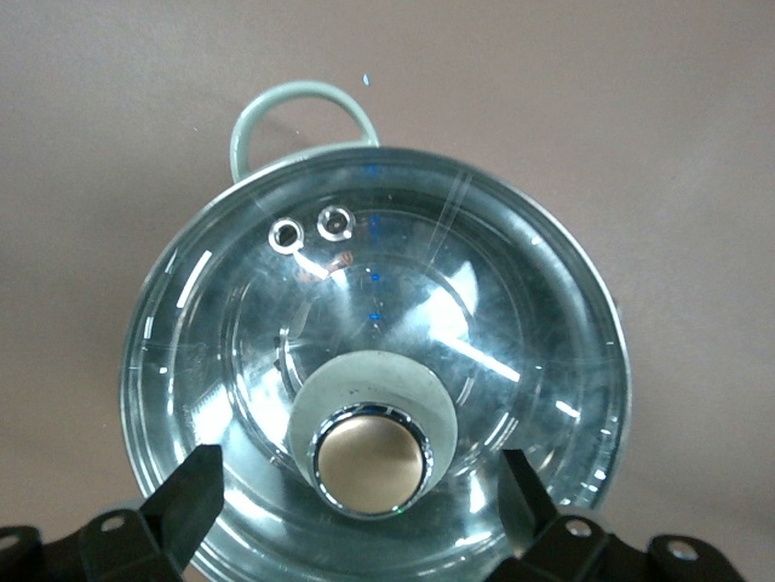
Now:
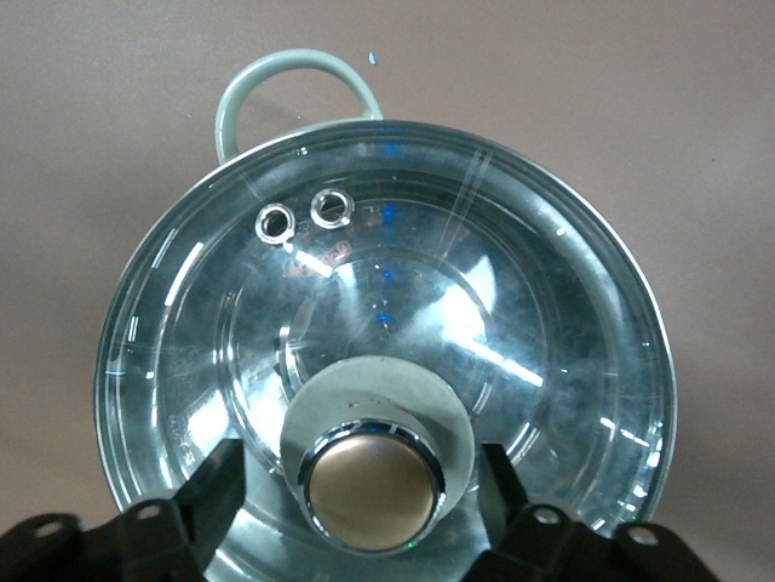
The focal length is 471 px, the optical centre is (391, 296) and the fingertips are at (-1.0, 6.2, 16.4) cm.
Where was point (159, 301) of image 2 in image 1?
[174, 303]
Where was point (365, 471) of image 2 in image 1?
[365, 445]
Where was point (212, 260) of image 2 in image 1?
[226, 266]
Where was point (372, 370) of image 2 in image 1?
[370, 362]
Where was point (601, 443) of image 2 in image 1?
[567, 429]
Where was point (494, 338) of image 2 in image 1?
[475, 336]
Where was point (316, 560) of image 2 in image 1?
[315, 538]
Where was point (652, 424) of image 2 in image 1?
[610, 414]
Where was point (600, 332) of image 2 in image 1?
[566, 331]
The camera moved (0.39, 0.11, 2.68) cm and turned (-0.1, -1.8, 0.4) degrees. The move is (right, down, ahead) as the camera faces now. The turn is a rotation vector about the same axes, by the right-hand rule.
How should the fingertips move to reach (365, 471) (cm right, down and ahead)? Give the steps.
Same point in image 1: (365, 445)
Lens distortion: small
Corrected for the turn = (365, 445) rotated by (0.1, 1.8, -0.4) degrees = (381, 444)
Parallax in y = 444 − 471 = -27 px
Pixels from centre = 444 − 296 = 148 px
Depth = (focal length × move down − pixels from centre × move ahead) ÷ parallax = (471 × 0.11 − 148 × 2.68) ÷ (-27) = (51.81 − 396.64) ÷ (-27) = -344.83 ÷ (-27) = 12.8 cm
Right of the camera = (x − centre x) × depth ÷ focal length = (365 − 391) × 12.8 ÷ 471 = -0.7 cm
Down from the camera = (y − centre y) × depth ÷ focal length = (471 − 296) × 12.8 ÷ 471 = 4.8 cm
From the fingertips = (right, down, depth) − fingertips = (-0.7, 4.8, 12.8) − (-1.0, 6.2, 16.4) = (0.3, -1.4, -3.6) cm
Would the fingertips close on that exact spot? maybe
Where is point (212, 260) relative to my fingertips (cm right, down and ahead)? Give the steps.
Same point in image 1: (226, 266)
Lens distortion: small
Corrected for the turn = (226, 266) rotated by (0.1, 1.8, -0.4) degrees = (242, 267)
Parallax in x = 242 − 212 = 30 px
Pixels from centre = 242 − 391 = -149 px
Depth = (focal length × move right − pixels from centre × move ahead) ÷ parallax = (471 × 0.39 − (-149) × 2.68) ÷ 30 = (183.69 − (-399.32)) ÷ 30 = 583.01 ÷ 30 = 19.4 cm
Right of the camera = (x − centre x) × depth ÷ focal length = (212 − 391) × 19.4 ÷ 471 = -7.4 cm
Down from the camera = (y − centre y) × depth ÷ focal length = (260 − 296) × 19.4 ÷ 471 = -1.5 cm
From the fingertips = (right, down, depth) − fingertips = (-7.4, -1.5, 19.4) − (-1.0, 6.2, 16.4) = (-6.4, -7.7, 3.0) cm
Would the fingertips close on that exact spot? no
